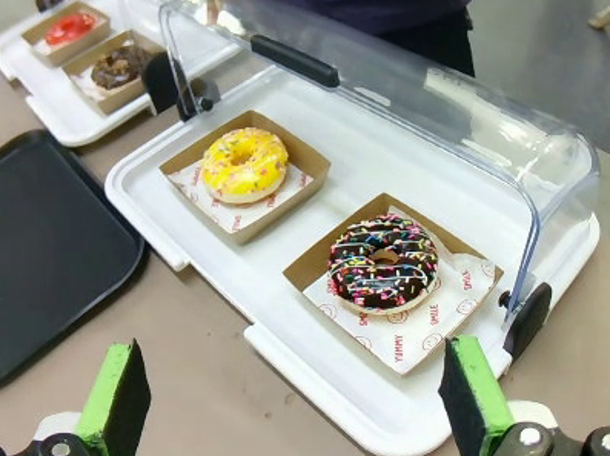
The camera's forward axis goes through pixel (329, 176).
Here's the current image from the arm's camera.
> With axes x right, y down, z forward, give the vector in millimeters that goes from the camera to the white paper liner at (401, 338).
[58, 130, 432]
